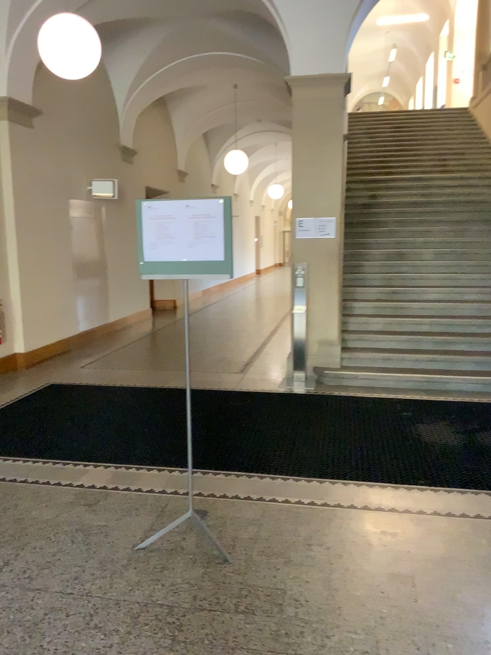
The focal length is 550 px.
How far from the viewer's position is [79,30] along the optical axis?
14.3ft

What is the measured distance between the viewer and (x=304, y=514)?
3.19m

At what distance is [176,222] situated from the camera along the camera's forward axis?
8.93ft

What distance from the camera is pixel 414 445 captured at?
418cm

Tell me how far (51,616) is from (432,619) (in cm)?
163

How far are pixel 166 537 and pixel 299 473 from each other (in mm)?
1130

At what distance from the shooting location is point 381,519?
10.2ft

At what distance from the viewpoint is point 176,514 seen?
10.5ft

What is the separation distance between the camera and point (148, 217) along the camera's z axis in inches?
108

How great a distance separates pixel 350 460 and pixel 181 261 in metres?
2.07

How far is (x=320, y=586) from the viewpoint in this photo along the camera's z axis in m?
2.53

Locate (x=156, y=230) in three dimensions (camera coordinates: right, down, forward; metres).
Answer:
(-0.44, -0.45, 2.74)

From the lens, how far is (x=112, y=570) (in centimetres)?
266

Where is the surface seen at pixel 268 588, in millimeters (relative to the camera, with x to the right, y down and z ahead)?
(111, 1235, 2514)

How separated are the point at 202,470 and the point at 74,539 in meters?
1.06

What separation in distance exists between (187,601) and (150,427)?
2291 mm

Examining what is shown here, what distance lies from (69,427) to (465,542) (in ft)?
10.5

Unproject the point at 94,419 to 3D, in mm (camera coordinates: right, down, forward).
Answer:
(-1322, 876, 4816)
